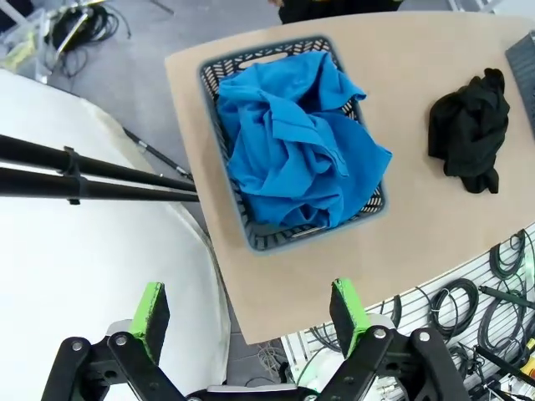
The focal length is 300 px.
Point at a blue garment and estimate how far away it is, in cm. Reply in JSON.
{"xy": [301, 142], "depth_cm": 37.6}
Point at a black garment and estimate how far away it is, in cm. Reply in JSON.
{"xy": [470, 129], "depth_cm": 48.2}
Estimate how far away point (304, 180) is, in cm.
39.8
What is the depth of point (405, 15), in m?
0.566
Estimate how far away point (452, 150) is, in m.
0.493
